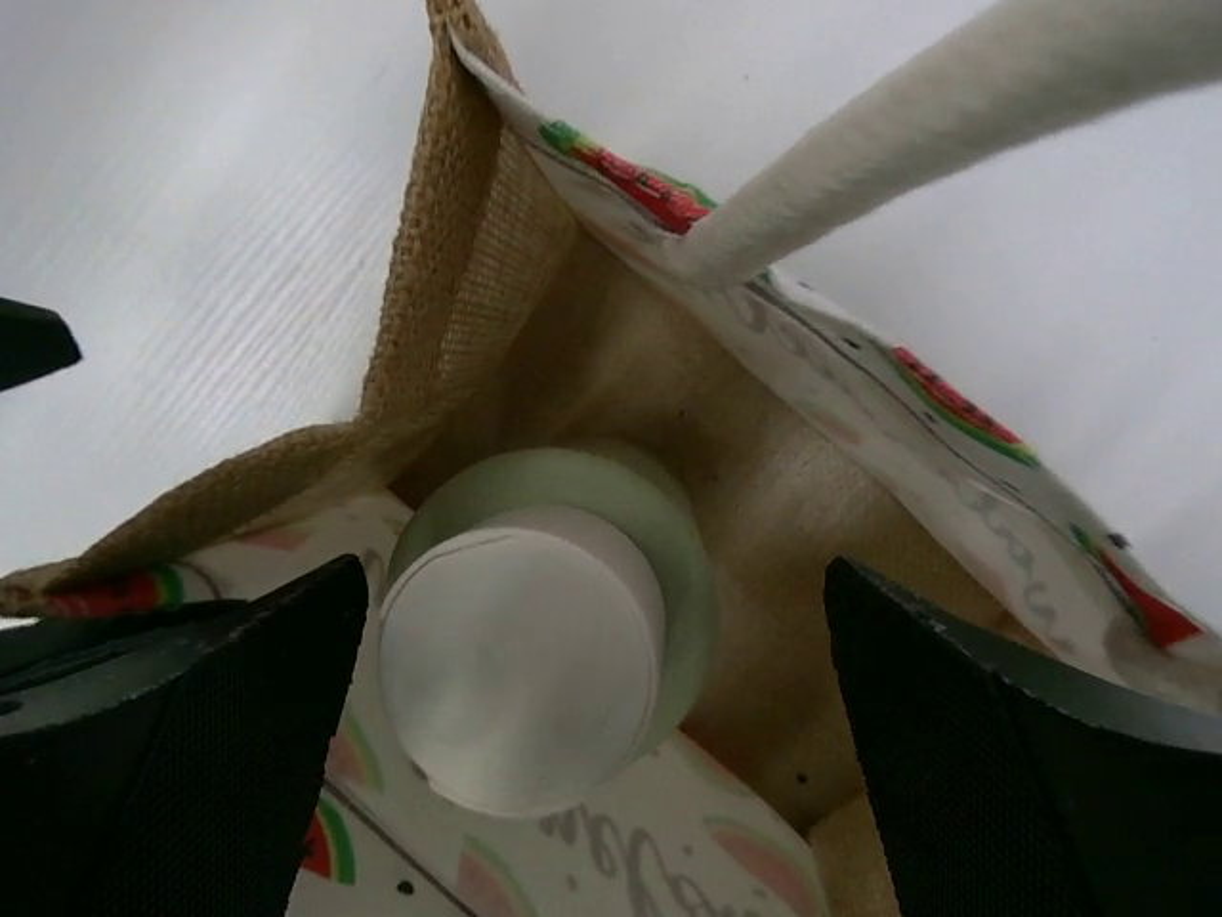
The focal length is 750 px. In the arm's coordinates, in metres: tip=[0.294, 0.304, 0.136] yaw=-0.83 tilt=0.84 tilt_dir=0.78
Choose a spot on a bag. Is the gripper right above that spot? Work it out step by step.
Bag: pixel (575, 297)
Spot straight below the gripper: (592, 566)
Gap right in the picture ≈ -0.014 m
Gap up in the picture ≈ 0.075 m
Picture right, in the arm's axes = (cos(yaw), sin(yaw)) = (cos(-0.83), sin(-0.83)) = (0.675, -0.738)
Picture up, in the arm's axes = (-sin(yaw), cos(yaw)) = (0.738, 0.675)
Move = gap right × picture right + gap up × picture up = -0.014 × (0.675, -0.738) + 0.075 × (0.738, 0.675) = (0.046, 0.061) m
New position = tip + move = (0.294, 0.304) + (0.046, 0.061) = (0.340, 0.365) m
Length of the move = √(0.046² + 0.061²) = 0.076 m
Lined up (within 0.02 m)? 0.076 ≥ 0.02, so no
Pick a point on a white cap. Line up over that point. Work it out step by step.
White cap: pixel (524, 631)
Spot straight below the gripper: (592, 566)
Gap right in the picture ≈ -0.009 m
Gap up in the picture ≈ -0.005 m
Picture right, in the arm's axes = (cos(yaw), sin(yaw)) = (cos(-0.83), sin(-0.83)) = (0.675, -0.738)
Picture up, in the arm's axes = (-sin(yaw), cos(yaw)) = (0.738, 0.675)
Move = gap right × picture right + gap up × picture up = -0.009 × (0.675, -0.738) + (-0.005) × (0.738, 0.675) = (-0.010, 0.003) m
New position = tip + move = (0.294, 0.304) + (-0.010, 0.003) = (0.284, 0.307) m
Length of the move = √((-0.010)² + 0.003²) = 0.010 m
Already lined up (within 0.02 m)? 0.010 < 0.02, so yes
